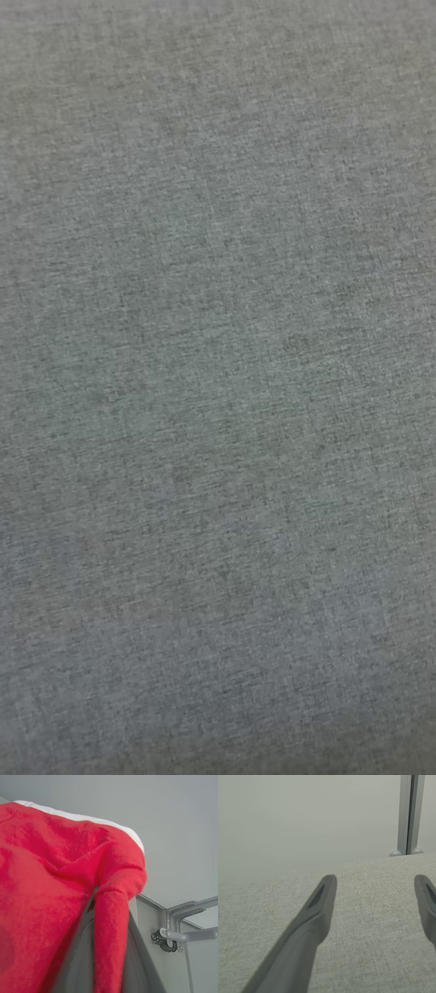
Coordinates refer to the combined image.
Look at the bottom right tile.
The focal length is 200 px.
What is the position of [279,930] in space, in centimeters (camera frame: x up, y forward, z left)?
(-3.6, 17.7, 3.6)

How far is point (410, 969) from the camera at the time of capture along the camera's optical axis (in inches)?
4.78

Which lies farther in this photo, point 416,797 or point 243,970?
point 416,797

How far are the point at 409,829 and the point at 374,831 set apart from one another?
0.360ft

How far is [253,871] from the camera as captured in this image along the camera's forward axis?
23.63 inches

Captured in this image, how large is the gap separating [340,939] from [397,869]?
12.8cm

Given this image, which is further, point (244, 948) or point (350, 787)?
point (350, 787)

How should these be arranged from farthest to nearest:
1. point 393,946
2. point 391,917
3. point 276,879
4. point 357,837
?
point 357,837 > point 276,879 > point 391,917 > point 393,946

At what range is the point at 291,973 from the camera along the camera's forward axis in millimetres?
67

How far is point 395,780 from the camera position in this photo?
0.466 meters

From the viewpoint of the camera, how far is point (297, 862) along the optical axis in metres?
0.587

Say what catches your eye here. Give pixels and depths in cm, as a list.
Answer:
- upright metal post (411, 790): 49.1 cm

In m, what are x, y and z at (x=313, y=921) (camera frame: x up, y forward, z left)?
(-0.014, 0.082, 0.004)

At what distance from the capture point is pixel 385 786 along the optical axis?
0.475 meters

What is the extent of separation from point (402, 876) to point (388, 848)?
0.367 meters

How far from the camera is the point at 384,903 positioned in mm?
183

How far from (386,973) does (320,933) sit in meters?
0.065

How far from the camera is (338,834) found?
0.545m
